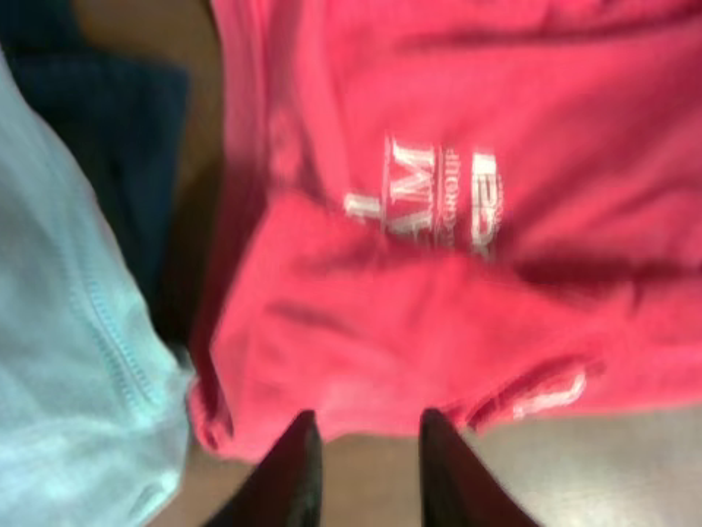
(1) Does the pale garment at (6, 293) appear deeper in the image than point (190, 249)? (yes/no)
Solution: No.
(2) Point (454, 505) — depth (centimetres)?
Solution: 6.0 centimetres.
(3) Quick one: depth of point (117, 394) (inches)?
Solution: 6.6 inches.
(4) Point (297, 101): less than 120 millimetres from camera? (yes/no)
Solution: No.
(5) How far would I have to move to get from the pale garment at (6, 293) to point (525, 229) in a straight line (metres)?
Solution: 0.232 metres.
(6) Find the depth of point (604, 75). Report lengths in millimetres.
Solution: 269 millimetres.
